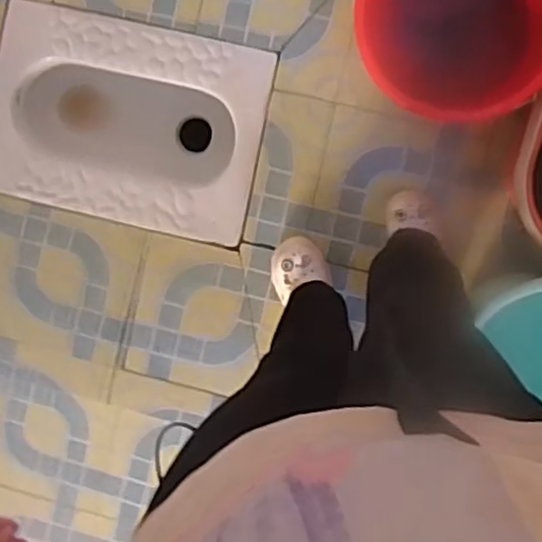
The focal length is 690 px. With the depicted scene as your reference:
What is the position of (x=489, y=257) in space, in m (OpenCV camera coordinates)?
(0.440, -0.031, 1.412)

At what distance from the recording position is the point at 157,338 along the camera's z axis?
150.6 cm

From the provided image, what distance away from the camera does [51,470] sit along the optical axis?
5.699ft

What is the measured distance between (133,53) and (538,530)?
134.8 centimetres

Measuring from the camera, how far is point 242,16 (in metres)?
1.375

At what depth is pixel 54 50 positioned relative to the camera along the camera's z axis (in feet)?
4.596

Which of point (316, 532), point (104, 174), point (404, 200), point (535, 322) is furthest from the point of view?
point (104, 174)

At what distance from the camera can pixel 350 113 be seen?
136.5 centimetres

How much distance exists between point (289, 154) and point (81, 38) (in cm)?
50.4

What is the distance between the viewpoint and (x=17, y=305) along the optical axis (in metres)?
1.579

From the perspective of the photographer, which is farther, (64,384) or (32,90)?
(64,384)

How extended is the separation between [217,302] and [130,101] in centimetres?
51.4

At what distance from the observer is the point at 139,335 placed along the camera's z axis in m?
1.505

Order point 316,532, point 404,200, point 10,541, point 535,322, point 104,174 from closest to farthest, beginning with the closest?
point 316,532 < point 10,541 < point 535,322 < point 404,200 < point 104,174

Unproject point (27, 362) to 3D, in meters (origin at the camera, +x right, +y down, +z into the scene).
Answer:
(-0.554, 0.202, 1.605)

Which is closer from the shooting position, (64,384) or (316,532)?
(316,532)

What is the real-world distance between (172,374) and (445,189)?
2.269 feet

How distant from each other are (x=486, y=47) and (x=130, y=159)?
2.737 feet

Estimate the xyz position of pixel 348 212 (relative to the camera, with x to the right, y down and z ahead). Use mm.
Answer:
(158, -122, 1416)

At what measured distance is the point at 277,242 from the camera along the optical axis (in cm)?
144.4

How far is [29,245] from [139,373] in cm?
37.1

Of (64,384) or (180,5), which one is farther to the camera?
(64,384)

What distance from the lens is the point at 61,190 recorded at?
4.918 ft
